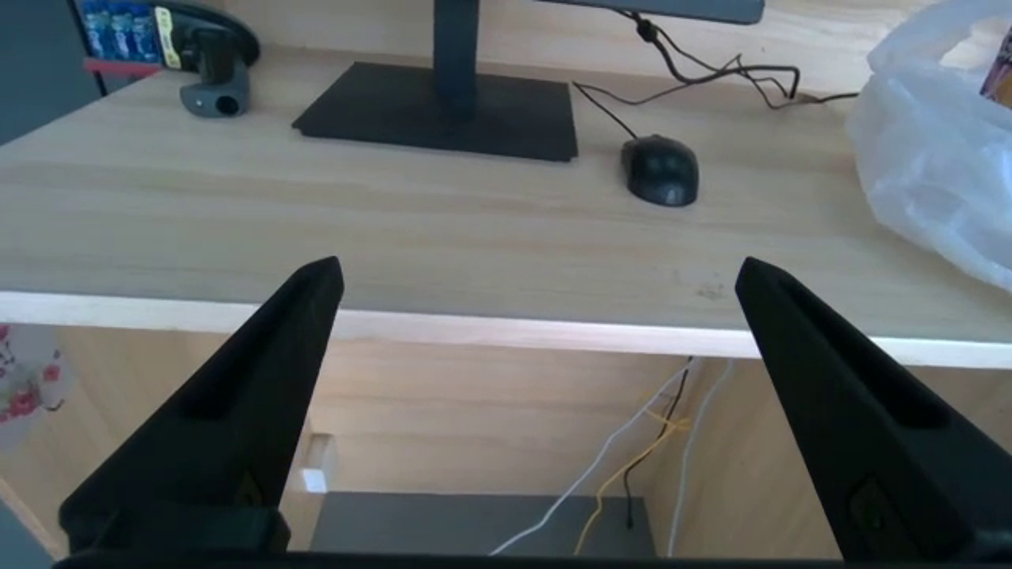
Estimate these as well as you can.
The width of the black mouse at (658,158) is 2.0 inches.
